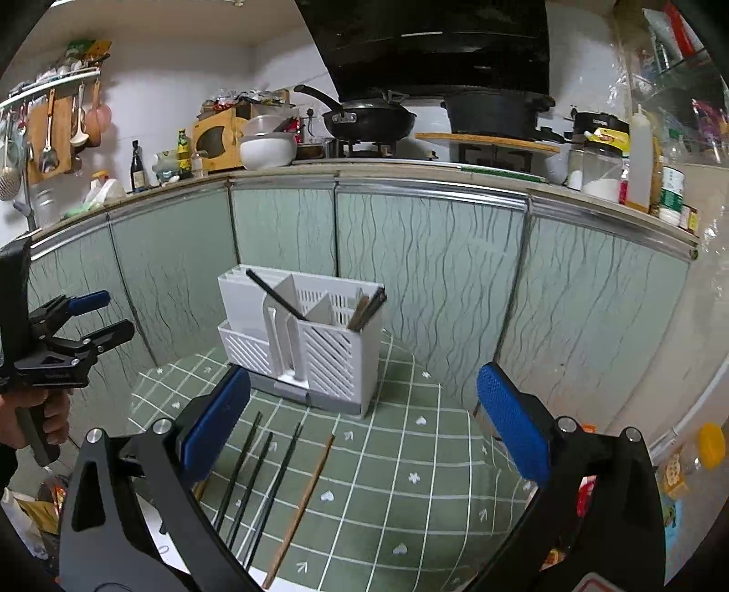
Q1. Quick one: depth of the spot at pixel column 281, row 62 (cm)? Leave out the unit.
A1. 114

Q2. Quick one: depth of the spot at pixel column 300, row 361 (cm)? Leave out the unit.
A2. 37

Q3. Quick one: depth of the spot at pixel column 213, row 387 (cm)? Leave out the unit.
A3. 42

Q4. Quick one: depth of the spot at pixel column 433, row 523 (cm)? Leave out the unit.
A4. 23

